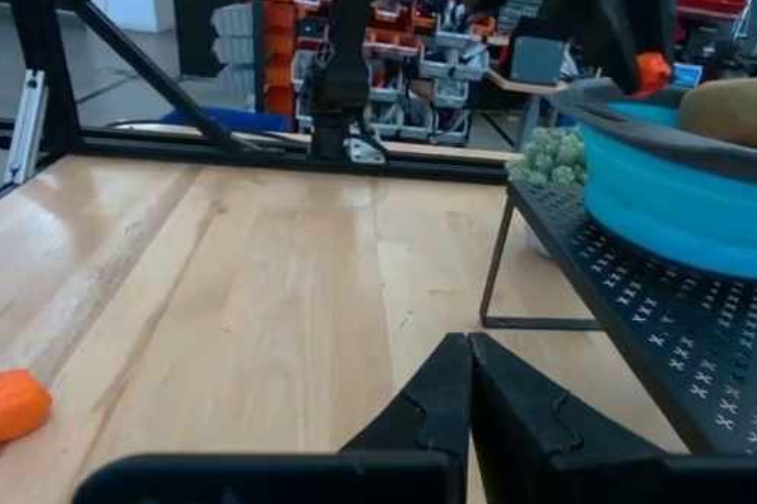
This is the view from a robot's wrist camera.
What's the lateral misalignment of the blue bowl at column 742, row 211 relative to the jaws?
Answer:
About 14.8 centimeters right, I think.
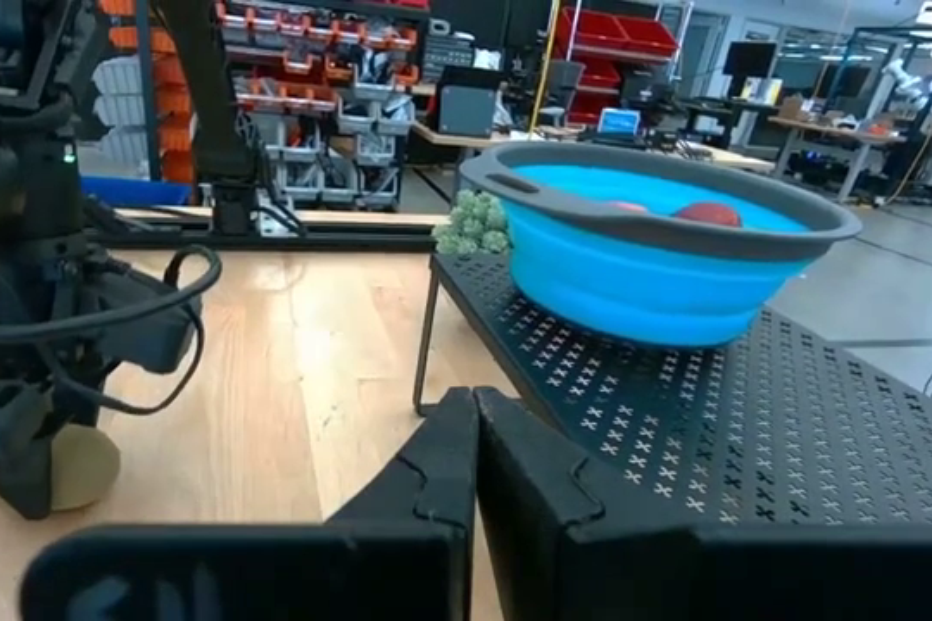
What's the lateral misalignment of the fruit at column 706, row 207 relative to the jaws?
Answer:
About 17.0 centimeters right, I think.
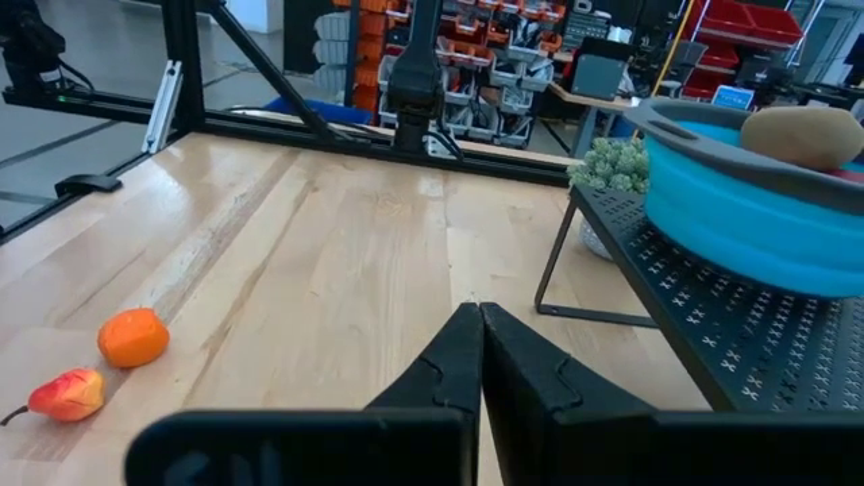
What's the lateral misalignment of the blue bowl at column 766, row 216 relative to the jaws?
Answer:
About 16.6 centimeters right, I think.
